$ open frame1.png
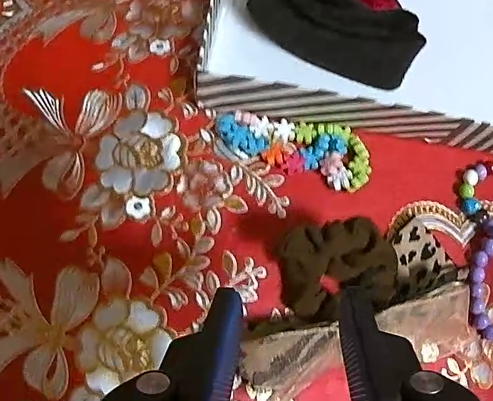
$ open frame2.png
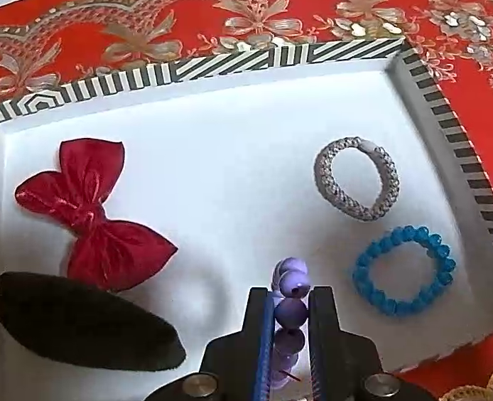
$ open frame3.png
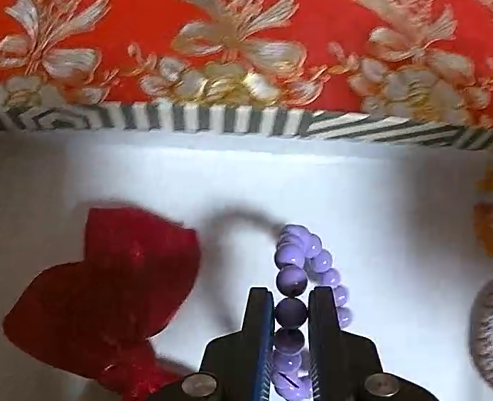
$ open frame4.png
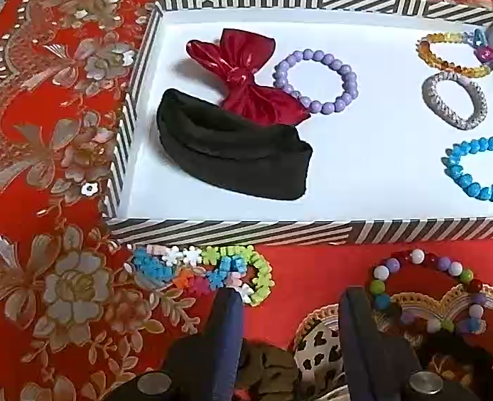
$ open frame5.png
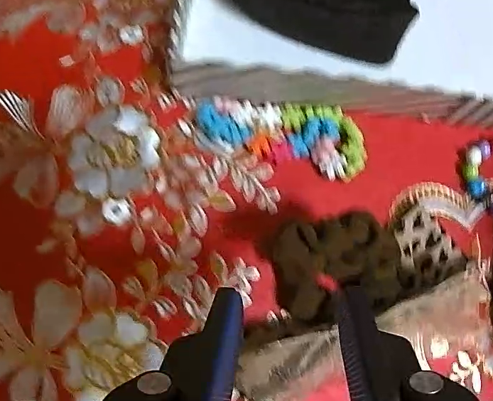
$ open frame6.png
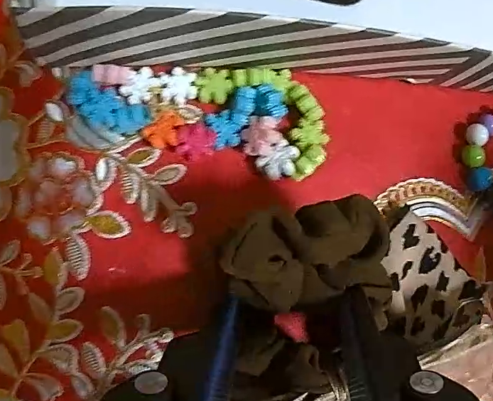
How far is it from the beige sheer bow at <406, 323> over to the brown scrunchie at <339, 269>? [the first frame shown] ~42 millimetres
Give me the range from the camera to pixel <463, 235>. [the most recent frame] ~155 millimetres
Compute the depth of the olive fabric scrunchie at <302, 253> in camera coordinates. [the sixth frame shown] ~119 millimetres
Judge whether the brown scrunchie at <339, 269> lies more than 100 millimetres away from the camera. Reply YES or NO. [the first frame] YES
